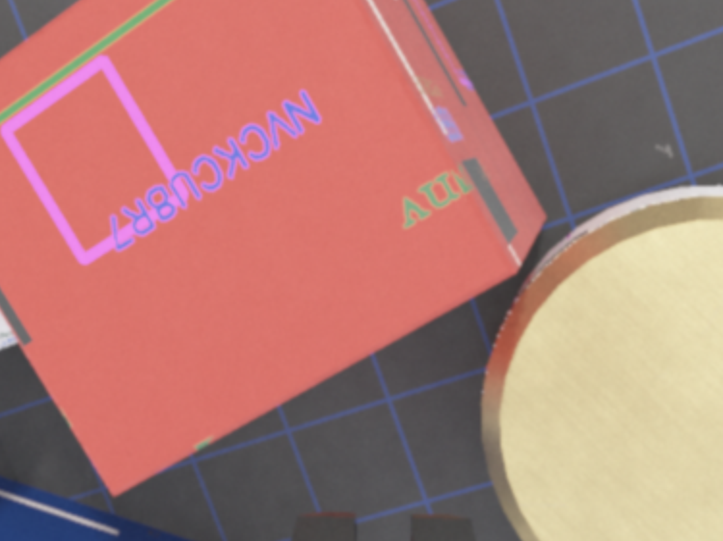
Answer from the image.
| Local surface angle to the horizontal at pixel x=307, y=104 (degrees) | 0 |
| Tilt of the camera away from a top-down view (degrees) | 14 |
